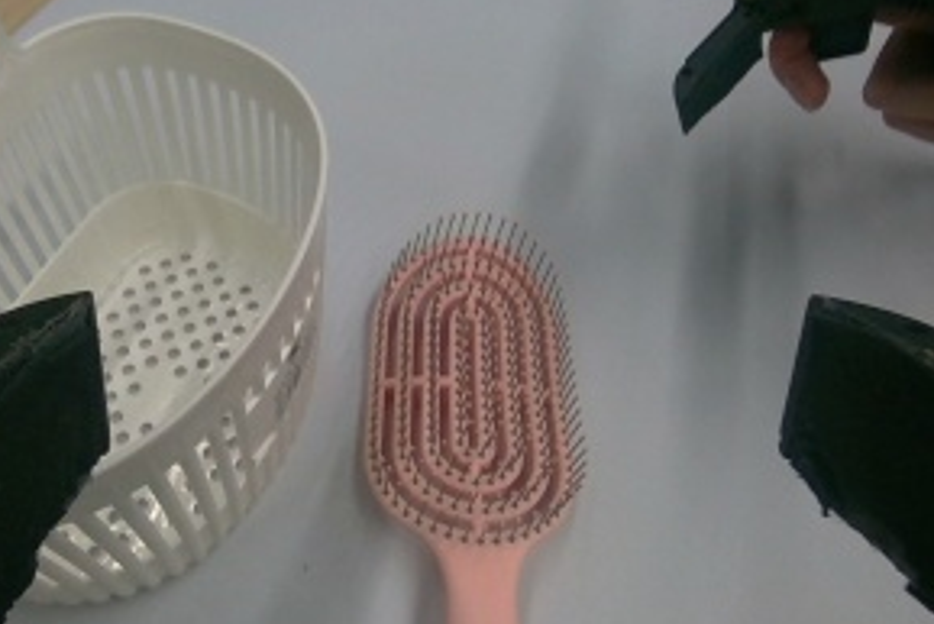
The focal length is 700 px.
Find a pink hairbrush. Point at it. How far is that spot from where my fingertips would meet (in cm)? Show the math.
Where the fingertips would meet: pixel (441, 318), depth ~ 11.4 cm
Pink hairbrush: pixel (473, 463), depth ~ 23.1 cm
Ahead = object depth - fingertip depth = 23.1 - 11.4 = 11.7 cm
Right of the fingertips ~ 2.1 cm
Down from the fingertips ~ 5.6 cm
Straight-line distance = sqrt(ahead**2 + right**2 + down**2) = sqrt(11.7**2 + 2.1**2 + 5.6**2) = 13.1 cm
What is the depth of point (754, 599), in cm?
22.4
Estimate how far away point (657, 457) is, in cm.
25.2
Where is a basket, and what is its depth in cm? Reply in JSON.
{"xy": [111, 169], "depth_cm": 25.9}
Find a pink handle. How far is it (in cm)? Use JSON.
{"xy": [479, 567], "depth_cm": 20.4}
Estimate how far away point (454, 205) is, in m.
0.321
